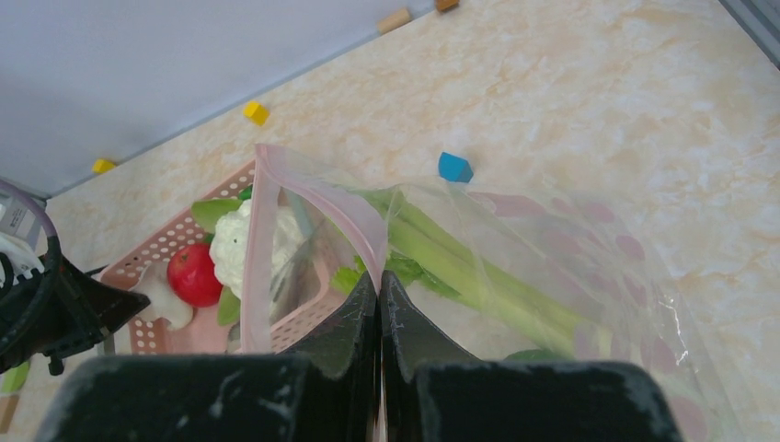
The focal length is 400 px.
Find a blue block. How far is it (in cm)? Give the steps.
Pixel: (456, 172)
Endpoints: (439, 163), (472, 175)
Span in pixels = √((472 - 439)² + (175 - 163)²) = 35 px
Physical span ≈ 3.8 cm
Distance = focal length × physical span / span in pixels = 400 × 3.8 / 35 = 43.4 cm
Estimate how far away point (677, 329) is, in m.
0.320
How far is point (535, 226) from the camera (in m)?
0.395
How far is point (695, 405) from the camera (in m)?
0.298
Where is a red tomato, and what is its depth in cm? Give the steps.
Pixel: (196, 285)
Endpoints: (184, 249), (202, 307)
Span in pixels = √((202 - 184)² + (307 - 249)²) = 61 px
Physical span ≈ 7.3 cm
Distance = focal length × physical span / span in pixels = 400 × 7.3 / 61 = 47.9 cm
